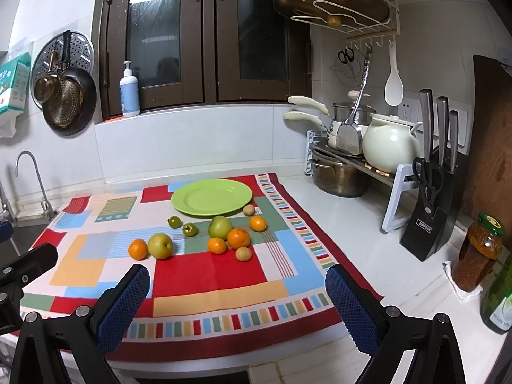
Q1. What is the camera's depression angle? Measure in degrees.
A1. roughly 24°

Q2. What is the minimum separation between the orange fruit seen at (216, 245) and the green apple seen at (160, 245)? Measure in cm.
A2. roughly 6.3 cm

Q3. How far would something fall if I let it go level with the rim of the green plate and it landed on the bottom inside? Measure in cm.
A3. roughly 1.4 cm

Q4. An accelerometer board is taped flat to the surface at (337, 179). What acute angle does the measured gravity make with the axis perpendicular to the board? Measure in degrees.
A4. roughly 87°

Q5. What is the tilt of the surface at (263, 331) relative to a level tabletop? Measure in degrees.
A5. roughly 0°

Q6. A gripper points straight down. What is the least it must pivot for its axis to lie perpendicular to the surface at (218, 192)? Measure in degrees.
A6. roughly 4°

